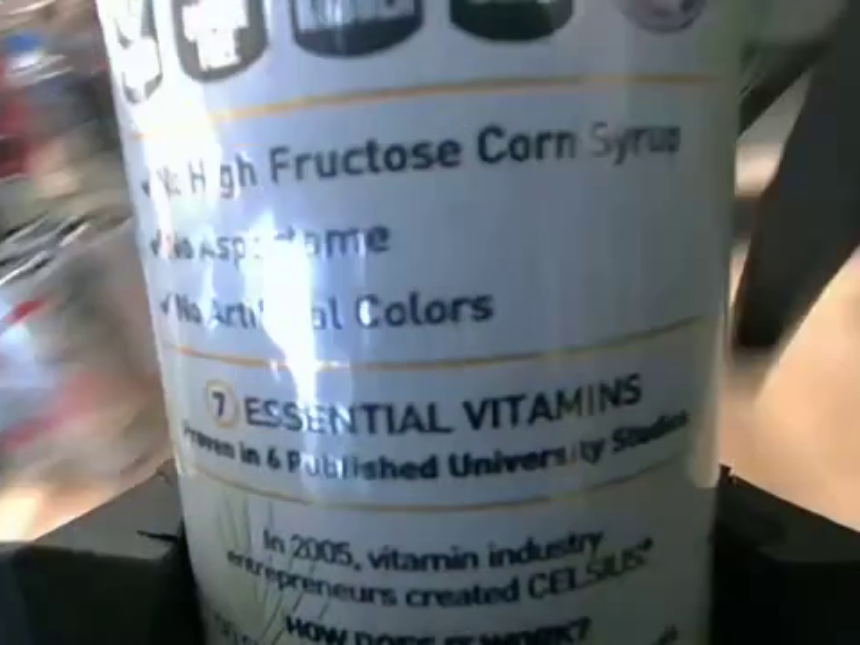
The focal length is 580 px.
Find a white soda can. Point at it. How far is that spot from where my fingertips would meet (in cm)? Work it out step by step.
Where the fingertips would meet: pixel (435, 429), depth ≈ 11.0 cm
White soda can: pixel (432, 169), depth ≈ 4.6 cm
Ahead = object depth - fingertip depth = 4.6 - 11.0 = -6.4 cm
Right of the fingertips ≈ -0.6 cm
Down from the fingertips ≈ -3.2 cm
Total distance = √(ahead² + right² + down²) = √((-6.4)² + (-0.6)² + (-3.2)²) = 7.2 cm
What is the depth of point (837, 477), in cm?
28.5
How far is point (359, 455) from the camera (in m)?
0.05
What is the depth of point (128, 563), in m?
0.05
